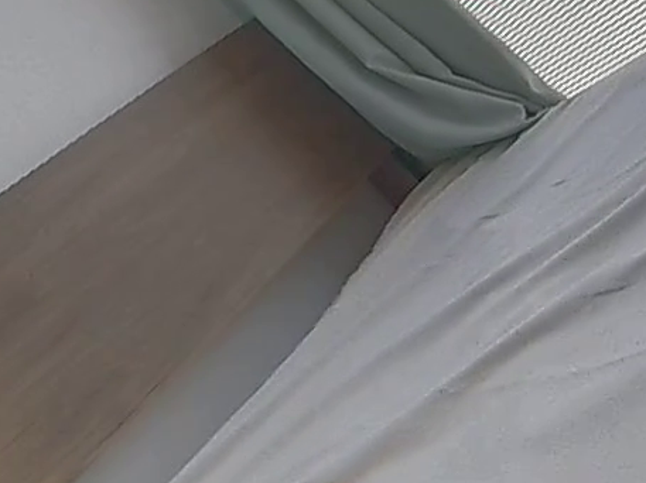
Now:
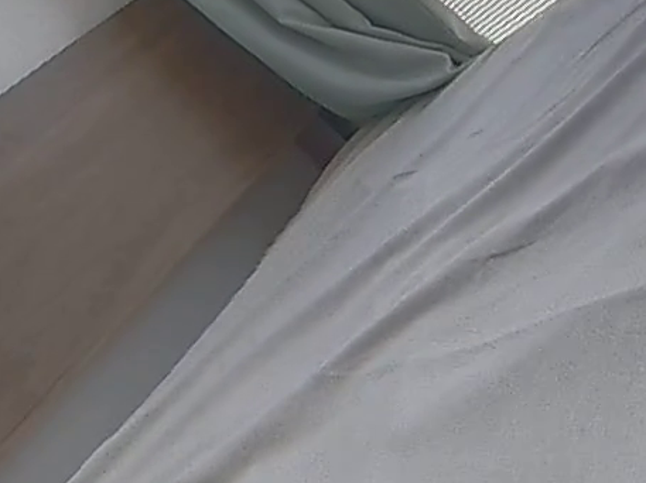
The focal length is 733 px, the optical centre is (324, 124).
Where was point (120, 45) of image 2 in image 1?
[212, 81]
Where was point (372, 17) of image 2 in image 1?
[451, 65]
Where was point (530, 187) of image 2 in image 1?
[625, 236]
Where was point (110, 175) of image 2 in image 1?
[203, 202]
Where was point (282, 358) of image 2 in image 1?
[390, 377]
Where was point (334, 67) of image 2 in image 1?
[415, 111]
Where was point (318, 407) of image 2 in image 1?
[441, 418]
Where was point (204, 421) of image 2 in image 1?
[314, 431]
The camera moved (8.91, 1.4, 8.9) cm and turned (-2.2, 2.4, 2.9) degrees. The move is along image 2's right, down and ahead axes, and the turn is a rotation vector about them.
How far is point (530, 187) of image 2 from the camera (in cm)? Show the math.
In image 1: (625, 236)
Lens distortion: too large to triangulate
Depth by eye ≈ 55.3 cm
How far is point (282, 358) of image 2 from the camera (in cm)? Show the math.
In image 1: (390, 377)
Lens distortion: too large to triangulate
Depth by eye ≈ 66.0 cm
